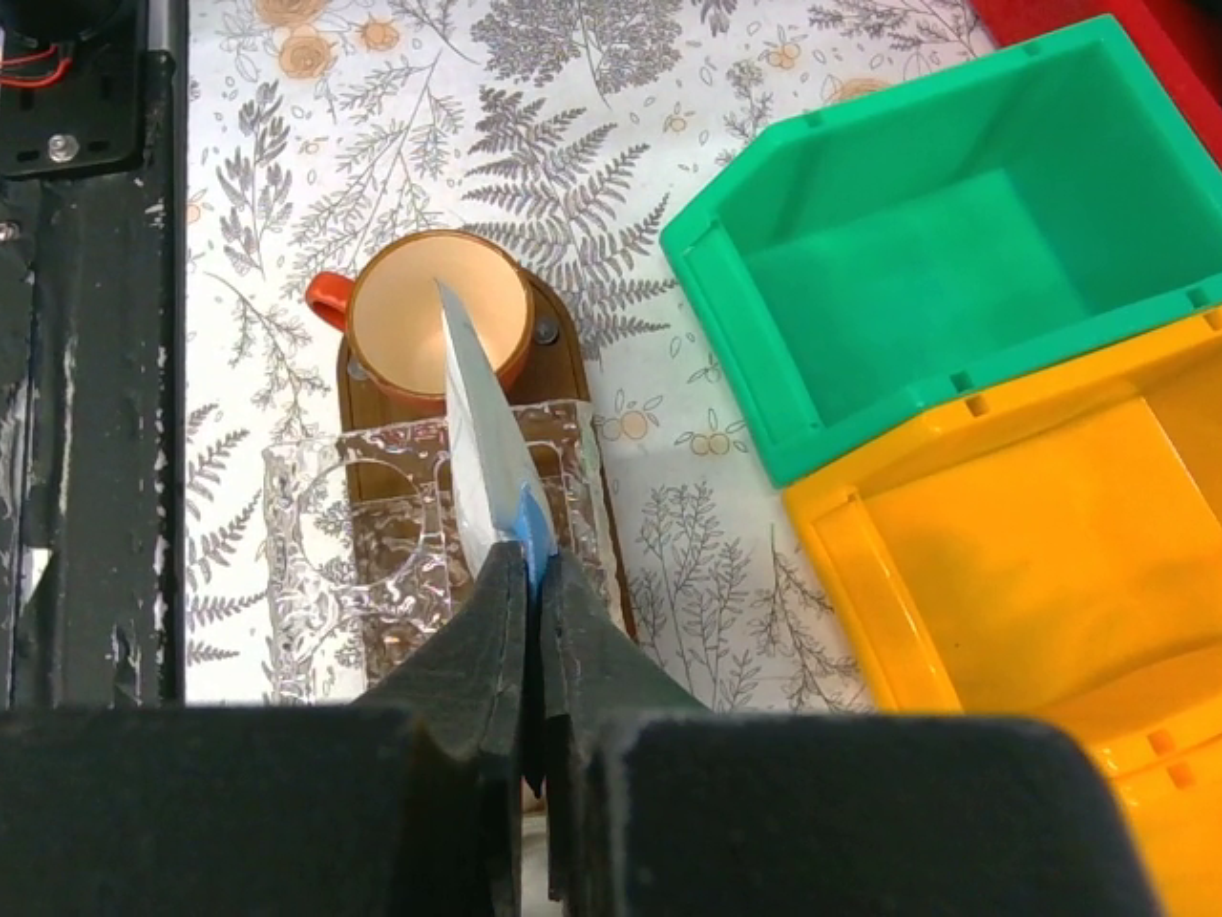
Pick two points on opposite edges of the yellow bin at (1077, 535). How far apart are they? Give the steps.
Real size ≈ 13.3 cm
Edge pixels: (1046, 371), (1201, 799)
Size in pixels = √((1201 − 1046)² + (799 − 371)²) = 455 px
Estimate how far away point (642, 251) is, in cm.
37.8
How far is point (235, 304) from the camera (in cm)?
37.9
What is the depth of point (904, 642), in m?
0.28
